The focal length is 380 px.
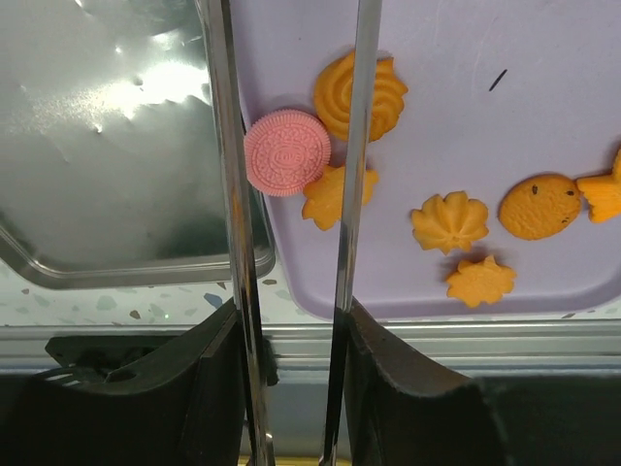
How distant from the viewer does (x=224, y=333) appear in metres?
0.098

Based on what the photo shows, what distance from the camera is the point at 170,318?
30.7 cm

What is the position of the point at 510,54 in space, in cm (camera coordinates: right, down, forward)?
(8.2, -7.7, 15.8)

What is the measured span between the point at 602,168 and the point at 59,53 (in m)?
0.268

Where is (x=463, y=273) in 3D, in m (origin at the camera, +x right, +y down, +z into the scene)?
(0.090, 0.023, 0.231)

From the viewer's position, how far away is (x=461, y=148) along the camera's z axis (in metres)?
0.189

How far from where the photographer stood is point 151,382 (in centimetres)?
6.4

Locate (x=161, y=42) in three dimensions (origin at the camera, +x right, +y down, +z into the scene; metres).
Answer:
(-0.068, -0.084, 0.163)

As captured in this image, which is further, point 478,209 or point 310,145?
point 478,209

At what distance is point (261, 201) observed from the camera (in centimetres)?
21.9

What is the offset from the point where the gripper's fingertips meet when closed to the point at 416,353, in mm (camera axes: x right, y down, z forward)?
(31, 3, -61)

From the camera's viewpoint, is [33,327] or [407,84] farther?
[33,327]

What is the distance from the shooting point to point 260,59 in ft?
0.541

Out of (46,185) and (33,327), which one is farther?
(33,327)

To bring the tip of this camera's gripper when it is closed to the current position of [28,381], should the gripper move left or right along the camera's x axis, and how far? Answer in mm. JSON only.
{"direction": "left", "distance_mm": 18}

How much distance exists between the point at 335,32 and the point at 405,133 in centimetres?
5.7

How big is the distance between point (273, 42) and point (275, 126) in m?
0.035

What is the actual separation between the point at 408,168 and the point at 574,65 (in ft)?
0.270

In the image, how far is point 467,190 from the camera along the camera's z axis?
0.206 m

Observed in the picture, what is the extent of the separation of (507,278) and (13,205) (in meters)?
0.309

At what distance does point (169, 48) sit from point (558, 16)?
16.2cm

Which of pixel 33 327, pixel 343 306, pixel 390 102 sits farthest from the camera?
pixel 33 327

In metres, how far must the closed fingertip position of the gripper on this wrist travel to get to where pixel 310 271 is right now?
0.106

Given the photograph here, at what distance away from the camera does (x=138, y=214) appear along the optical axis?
0.231 meters

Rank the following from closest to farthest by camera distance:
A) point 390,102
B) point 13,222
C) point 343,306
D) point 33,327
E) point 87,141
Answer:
1. point 343,306
2. point 390,102
3. point 87,141
4. point 13,222
5. point 33,327

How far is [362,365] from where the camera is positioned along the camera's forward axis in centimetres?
8.1

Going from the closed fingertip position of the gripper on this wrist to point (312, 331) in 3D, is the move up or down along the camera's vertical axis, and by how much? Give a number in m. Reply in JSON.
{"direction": "down", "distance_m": 0.053}
